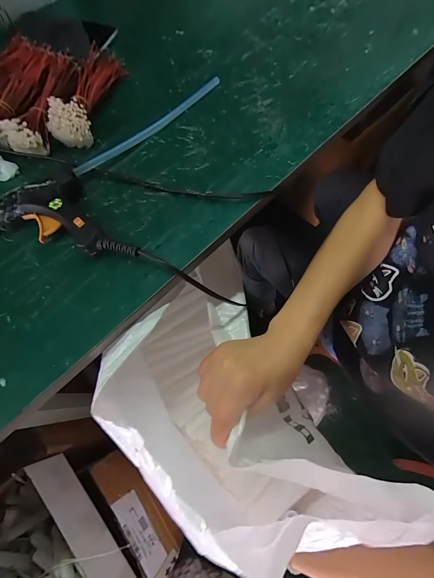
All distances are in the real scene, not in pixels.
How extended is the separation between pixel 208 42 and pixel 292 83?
0.428 feet

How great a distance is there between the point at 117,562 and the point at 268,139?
710 millimetres

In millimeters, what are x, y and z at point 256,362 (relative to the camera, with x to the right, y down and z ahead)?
(36, 66, 250)

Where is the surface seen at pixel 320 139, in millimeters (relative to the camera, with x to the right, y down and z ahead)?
(111, -161, 298)

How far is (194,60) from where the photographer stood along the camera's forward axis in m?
0.361

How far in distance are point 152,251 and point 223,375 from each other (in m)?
0.131

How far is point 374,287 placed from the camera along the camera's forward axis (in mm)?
353

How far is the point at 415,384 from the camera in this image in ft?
0.854

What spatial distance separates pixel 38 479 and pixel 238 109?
673 mm

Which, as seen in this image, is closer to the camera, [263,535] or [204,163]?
[263,535]

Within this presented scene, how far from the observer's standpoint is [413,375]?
0.264 metres

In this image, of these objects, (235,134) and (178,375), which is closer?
(235,134)

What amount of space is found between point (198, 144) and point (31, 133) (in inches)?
6.77

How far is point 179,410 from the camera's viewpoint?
0.408m

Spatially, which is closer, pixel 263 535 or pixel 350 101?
pixel 263 535

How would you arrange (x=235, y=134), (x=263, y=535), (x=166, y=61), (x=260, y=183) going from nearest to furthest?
(x=263, y=535)
(x=260, y=183)
(x=235, y=134)
(x=166, y=61)

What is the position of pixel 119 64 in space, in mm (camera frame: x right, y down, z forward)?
(-119, -276, 341)

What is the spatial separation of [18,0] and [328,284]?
0.579 meters

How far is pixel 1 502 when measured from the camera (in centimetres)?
50.1

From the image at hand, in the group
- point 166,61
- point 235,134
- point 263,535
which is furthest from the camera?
point 166,61

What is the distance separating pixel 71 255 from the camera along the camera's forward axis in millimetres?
266

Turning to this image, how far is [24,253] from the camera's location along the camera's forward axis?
27.0cm

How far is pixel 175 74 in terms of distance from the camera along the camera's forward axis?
0.352m
